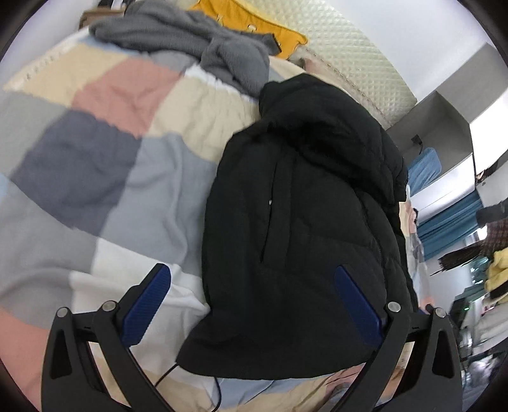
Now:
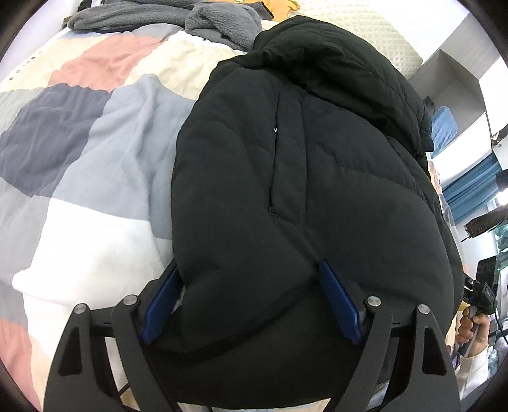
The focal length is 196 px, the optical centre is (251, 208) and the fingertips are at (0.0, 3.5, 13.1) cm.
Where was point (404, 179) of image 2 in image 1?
[361, 240]
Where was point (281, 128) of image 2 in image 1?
[275, 201]
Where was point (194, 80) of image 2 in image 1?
[208, 135]
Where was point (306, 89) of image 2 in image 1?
[299, 151]
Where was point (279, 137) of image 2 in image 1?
[272, 209]
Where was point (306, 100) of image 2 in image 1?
[296, 170]
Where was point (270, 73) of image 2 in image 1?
[272, 142]
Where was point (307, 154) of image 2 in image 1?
[291, 223]
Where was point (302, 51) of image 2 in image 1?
[301, 123]
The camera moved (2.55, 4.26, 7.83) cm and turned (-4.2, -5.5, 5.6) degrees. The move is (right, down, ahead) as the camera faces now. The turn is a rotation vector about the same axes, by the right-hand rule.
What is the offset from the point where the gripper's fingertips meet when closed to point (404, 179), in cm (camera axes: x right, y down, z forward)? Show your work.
Same point in image 1: (361, 240)
Lens distortion: too large to triangulate
Estimated depth ≈ 17.6 cm
Right of the camera ≈ 18.0 cm
Down from the camera ≈ -3.5 cm
Offset = (right, down, depth) - fingertips = (18.0, -3.5, 17.6) - (0.0, 3.5, 13.1) = (18.0, -7.0, 4.5) cm
Between the fingers? no
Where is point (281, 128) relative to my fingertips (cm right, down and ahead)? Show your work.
Same point in image 1: (275, 201)
Lens distortion: too large to triangulate
Estimated depth ≈ 16.2 cm
Right of the camera ≈ 2.7 cm
Down from the camera ≈ -7.2 cm
Offset = (right, down, depth) - fingertips = (2.7, -7.2, 16.2) - (0.0, 3.5, 13.1) = (2.7, -10.7, 3.1) cm
Between the fingers? no
